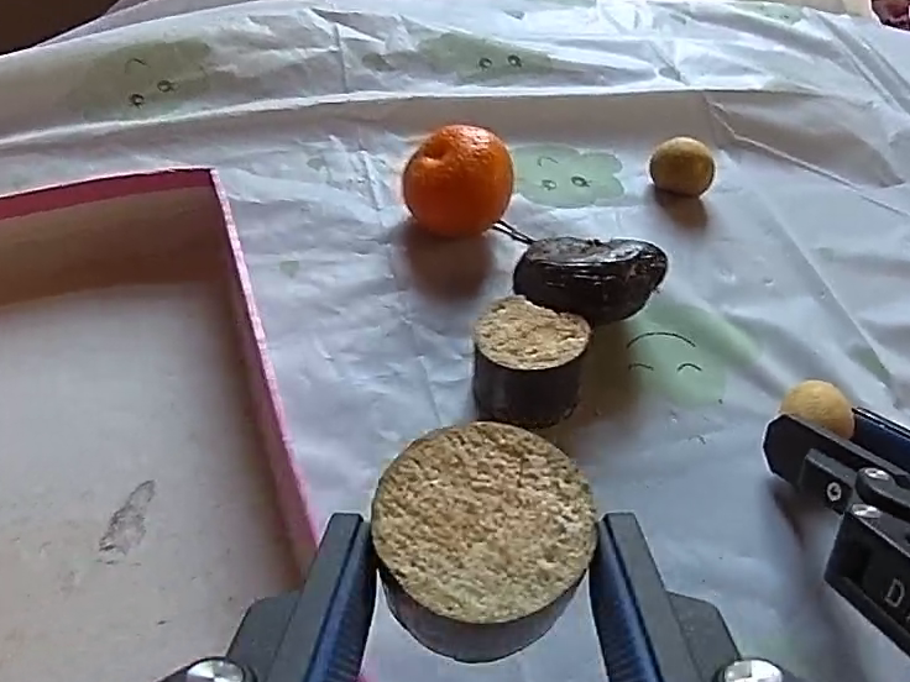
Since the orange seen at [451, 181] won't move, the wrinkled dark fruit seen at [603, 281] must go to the left in the image to meet it.
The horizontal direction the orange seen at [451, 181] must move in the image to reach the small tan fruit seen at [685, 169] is right.
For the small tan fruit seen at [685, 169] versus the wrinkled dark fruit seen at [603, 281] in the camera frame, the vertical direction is up.
